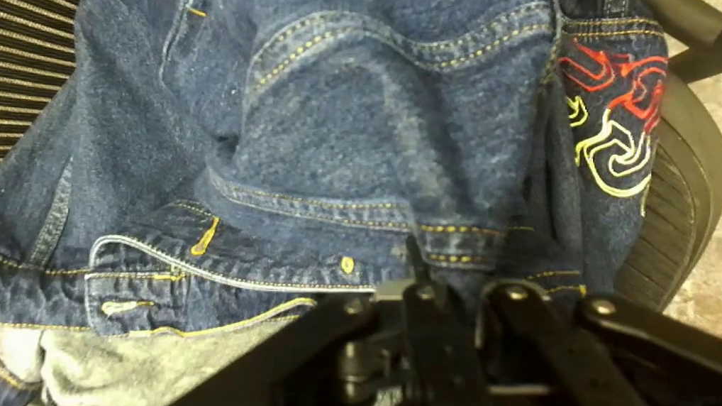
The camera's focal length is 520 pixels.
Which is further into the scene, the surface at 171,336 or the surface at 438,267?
The surface at 171,336.
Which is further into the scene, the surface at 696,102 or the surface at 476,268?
The surface at 696,102.
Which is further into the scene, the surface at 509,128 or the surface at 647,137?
The surface at 647,137.
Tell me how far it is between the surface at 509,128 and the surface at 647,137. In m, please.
Roughly 0.182 meters.
